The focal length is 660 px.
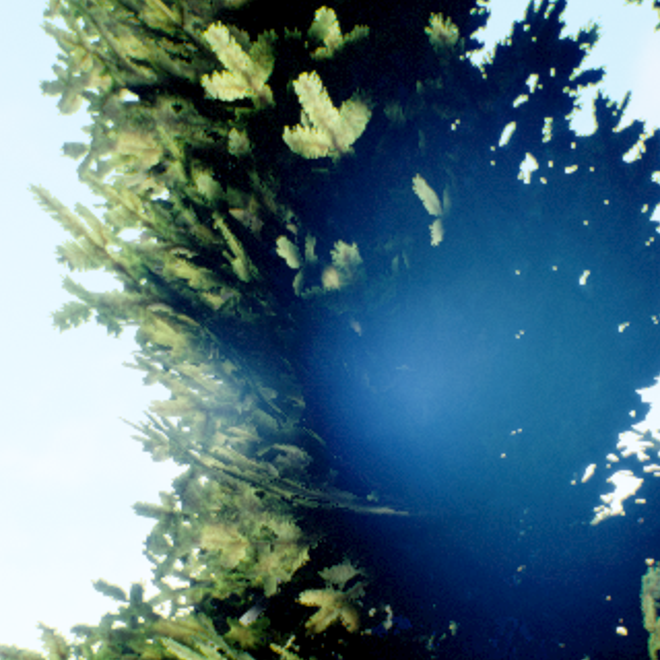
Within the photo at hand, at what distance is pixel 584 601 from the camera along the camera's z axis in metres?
3.40

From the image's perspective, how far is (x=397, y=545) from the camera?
3561mm

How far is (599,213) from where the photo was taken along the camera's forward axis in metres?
3.01

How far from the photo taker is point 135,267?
3586 mm

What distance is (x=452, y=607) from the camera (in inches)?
130

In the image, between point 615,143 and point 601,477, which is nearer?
point 615,143

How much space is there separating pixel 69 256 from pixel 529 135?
7.28 feet

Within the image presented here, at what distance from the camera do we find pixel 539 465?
4.11m

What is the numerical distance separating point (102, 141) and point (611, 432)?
12.3 ft

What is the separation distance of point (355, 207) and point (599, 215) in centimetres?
115

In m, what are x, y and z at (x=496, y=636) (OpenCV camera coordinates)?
(0.94, 1.75, 3.63)

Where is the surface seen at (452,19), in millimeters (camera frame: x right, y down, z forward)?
(932, -2350, 5404)

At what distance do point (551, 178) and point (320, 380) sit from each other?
1.51 metres

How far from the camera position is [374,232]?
356cm

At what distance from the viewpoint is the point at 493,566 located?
345 centimetres

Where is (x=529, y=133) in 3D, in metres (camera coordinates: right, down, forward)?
(0.88, -0.86, 3.09)

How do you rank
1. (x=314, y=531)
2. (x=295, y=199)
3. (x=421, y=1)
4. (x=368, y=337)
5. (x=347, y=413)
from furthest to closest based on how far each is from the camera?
(x=421, y=1), (x=295, y=199), (x=347, y=413), (x=314, y=531), (x=368, y=337)

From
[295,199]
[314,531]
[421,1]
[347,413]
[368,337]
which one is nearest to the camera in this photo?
[368,337]

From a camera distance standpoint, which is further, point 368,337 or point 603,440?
point 603,440

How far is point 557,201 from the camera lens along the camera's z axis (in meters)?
3.20

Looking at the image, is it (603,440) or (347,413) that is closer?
(347,413)

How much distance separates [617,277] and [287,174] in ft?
6.26

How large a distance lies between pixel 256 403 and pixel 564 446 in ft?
5.17
